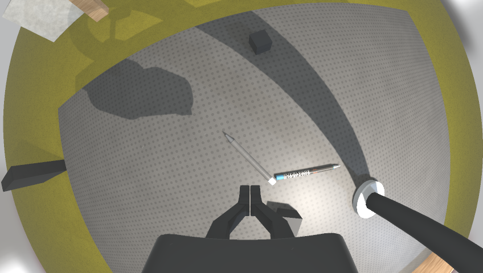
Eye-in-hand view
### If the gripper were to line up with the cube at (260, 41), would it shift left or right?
The cube at (260, 41)? right.

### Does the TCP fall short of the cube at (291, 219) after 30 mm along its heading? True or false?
true

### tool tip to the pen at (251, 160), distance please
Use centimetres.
My estimate: 15.0 cm.

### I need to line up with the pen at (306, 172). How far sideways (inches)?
It comes to 4.3 in right.

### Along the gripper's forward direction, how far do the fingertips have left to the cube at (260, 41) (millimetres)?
200 mm more.

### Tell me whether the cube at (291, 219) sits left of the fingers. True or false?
false

